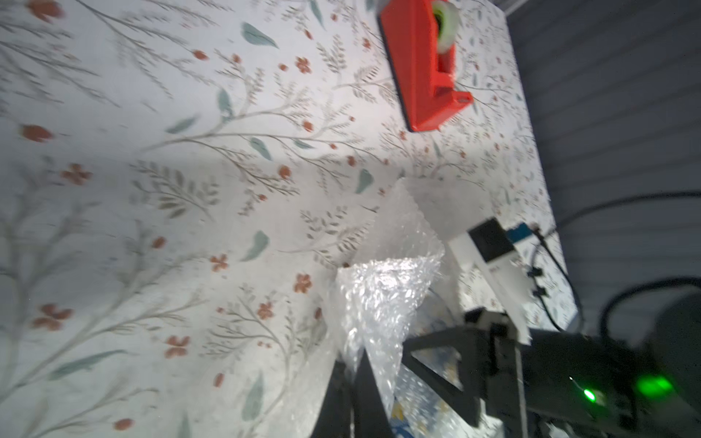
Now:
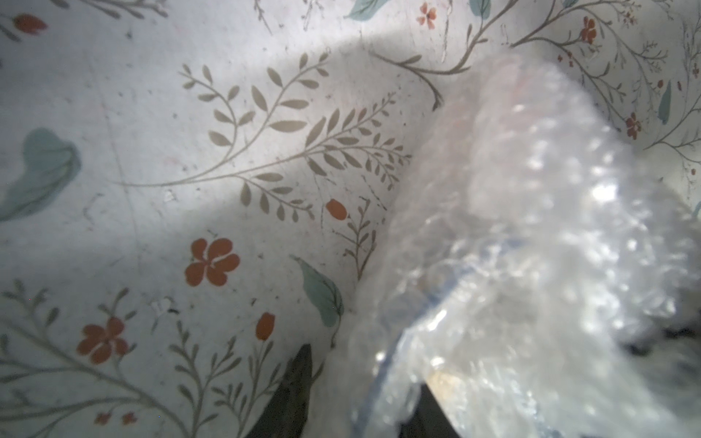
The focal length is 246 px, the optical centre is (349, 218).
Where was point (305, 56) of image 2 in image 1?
[339, 206]
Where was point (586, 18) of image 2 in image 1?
[445, 190]
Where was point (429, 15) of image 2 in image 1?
[382, 191]
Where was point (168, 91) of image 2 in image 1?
[296, 218]
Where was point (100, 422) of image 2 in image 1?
[259, 345]
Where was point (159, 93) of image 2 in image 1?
[293, 219]
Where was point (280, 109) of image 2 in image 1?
[330, 226]
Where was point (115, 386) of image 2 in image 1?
[266, 331]
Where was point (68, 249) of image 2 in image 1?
[259, 273]
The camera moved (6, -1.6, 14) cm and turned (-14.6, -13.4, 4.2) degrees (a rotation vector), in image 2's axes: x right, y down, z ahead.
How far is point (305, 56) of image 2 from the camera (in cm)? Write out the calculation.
In image 1: (339, 206)
Lens distortion: small, but non-square pixels can throw off triangulation
Depth ≈ 9.4 cm
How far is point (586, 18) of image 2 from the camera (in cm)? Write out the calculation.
In image 1: (445, 190)
Lens distortion: small, but non-square pixels can throw off triangulation
Depth ≈ 15.3 cm
